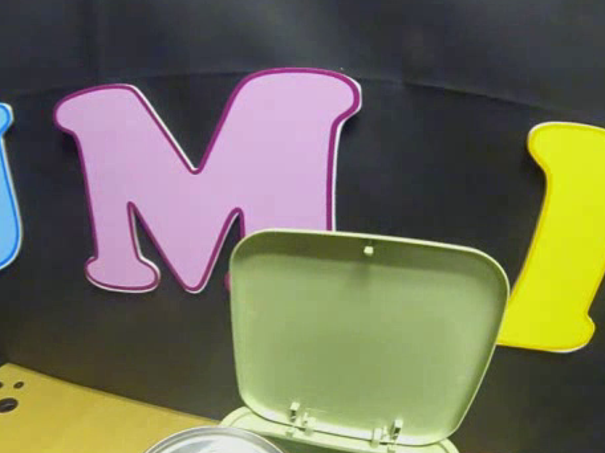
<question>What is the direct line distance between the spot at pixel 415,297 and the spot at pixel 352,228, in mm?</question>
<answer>approx 187 mm</answer>
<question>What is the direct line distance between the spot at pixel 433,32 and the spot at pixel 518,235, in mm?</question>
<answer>approx 244 mm</answer>
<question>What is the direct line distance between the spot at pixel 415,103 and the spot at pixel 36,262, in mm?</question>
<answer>approx 569 mm</answer>
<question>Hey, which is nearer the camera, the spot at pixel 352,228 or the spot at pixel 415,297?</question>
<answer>That would be the spot at pixel 415,297.</answer>
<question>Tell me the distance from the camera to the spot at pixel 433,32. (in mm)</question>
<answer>Around 369 mm.</answer>
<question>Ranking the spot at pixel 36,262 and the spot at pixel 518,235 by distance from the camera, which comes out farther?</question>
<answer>Probably the spot at pixel 36,262.</answer>
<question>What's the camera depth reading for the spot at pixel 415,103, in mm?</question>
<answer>Maybe 396 mm.</answer>
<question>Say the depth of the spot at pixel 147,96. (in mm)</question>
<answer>Approximately 435 mm.</answer>
